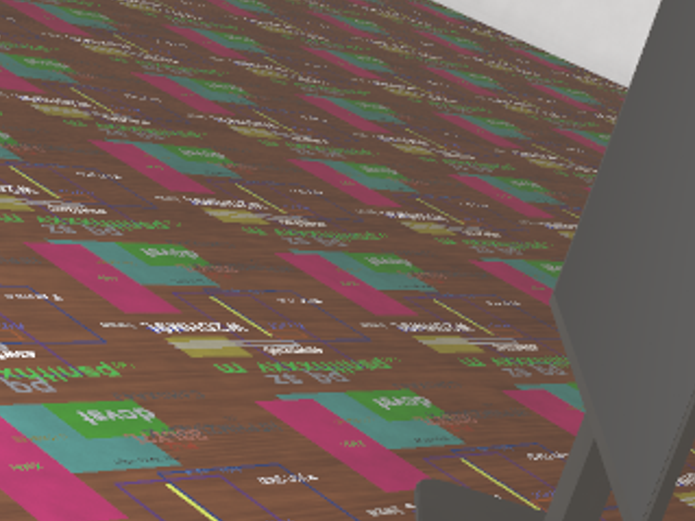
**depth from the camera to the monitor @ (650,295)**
The monitor @ (650,295) appears at a camera distance of 1.26 meters.

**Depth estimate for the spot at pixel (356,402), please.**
The range from the camera to the spot at pixel (356,402) is 1.63 meters.

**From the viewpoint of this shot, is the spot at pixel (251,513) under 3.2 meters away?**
Yes.

